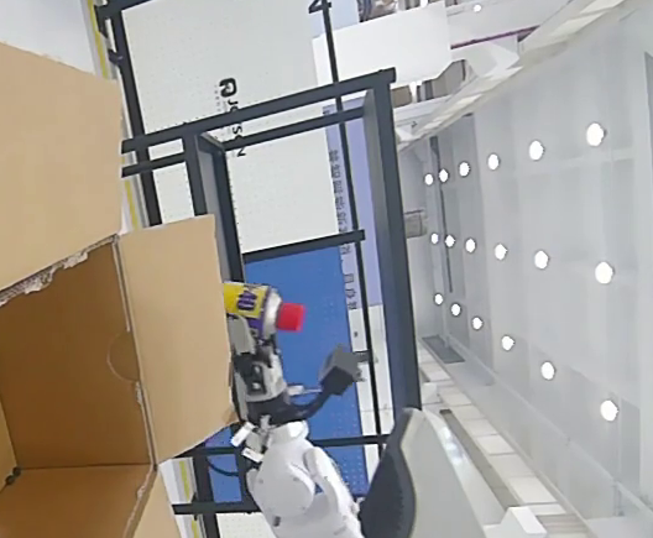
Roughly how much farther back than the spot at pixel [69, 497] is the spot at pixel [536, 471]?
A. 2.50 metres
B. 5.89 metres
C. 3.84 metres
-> B
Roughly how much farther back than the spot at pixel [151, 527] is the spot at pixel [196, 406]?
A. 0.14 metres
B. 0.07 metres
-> A
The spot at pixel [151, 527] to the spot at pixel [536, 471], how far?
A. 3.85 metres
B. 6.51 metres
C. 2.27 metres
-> B
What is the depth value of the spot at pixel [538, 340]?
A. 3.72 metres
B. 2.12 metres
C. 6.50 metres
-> C
